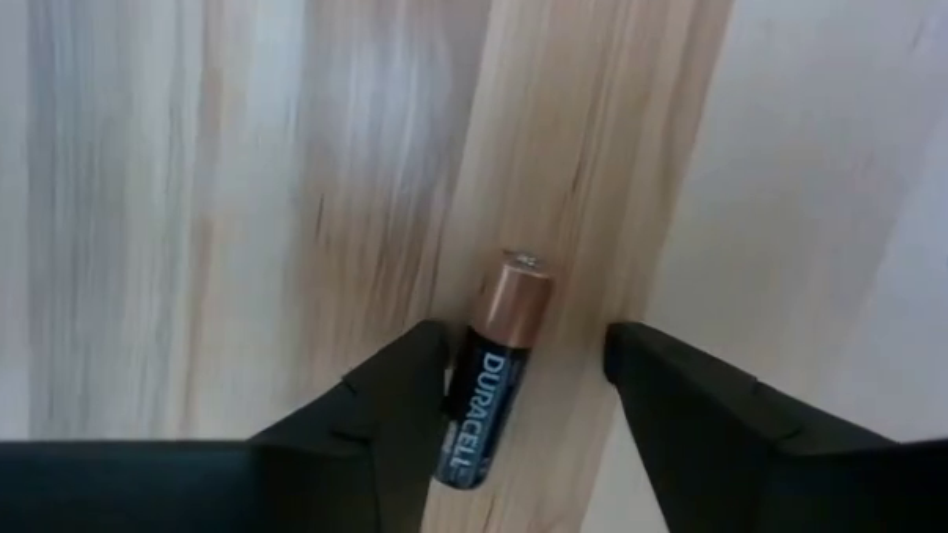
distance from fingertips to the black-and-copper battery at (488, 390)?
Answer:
24mm
